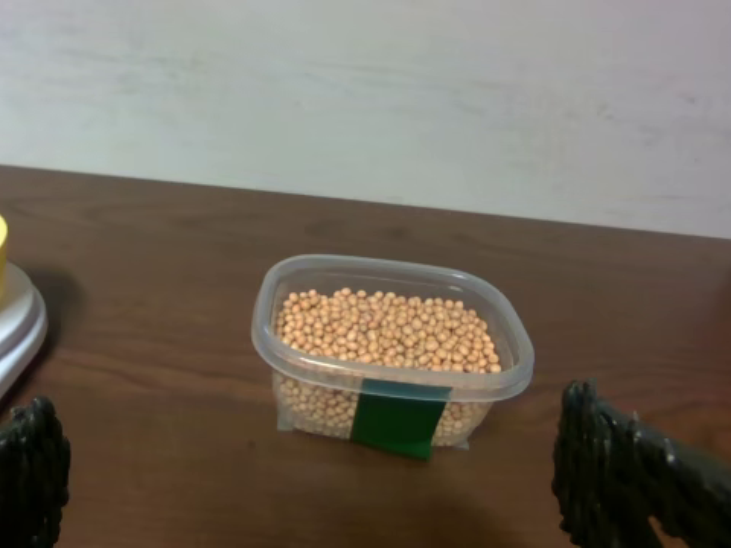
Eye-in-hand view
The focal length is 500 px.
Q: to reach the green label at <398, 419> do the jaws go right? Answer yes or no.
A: yes
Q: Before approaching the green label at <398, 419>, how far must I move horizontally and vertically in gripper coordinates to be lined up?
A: right: 5.4 cm / down: 11.8 cm
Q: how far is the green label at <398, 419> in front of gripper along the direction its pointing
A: roughly 14.5 cm
